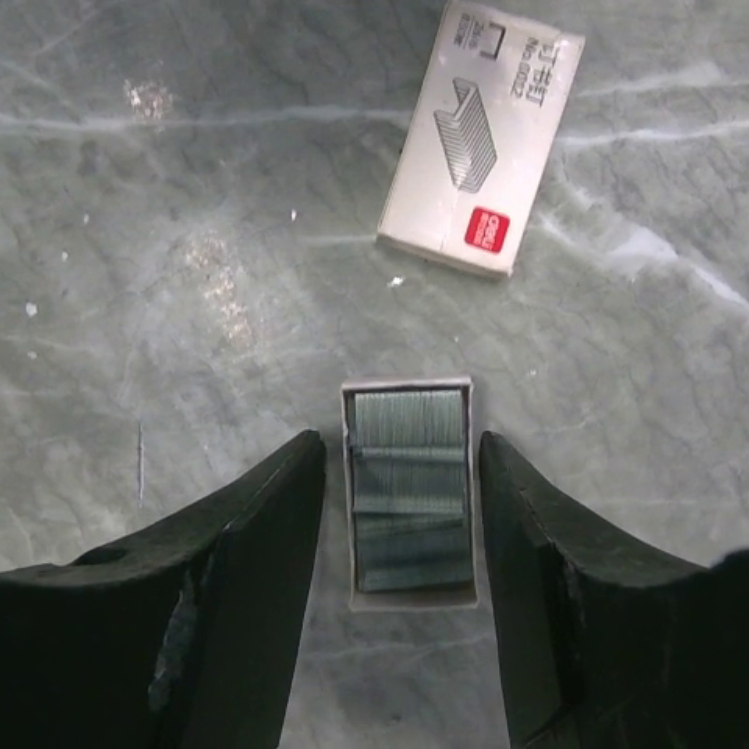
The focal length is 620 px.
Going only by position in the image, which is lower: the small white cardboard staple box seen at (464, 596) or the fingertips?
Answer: the small white cardboard staple box seen at (464, 596)
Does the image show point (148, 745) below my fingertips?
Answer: yes
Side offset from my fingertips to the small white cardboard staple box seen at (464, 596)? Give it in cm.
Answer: right: 1.6 cm
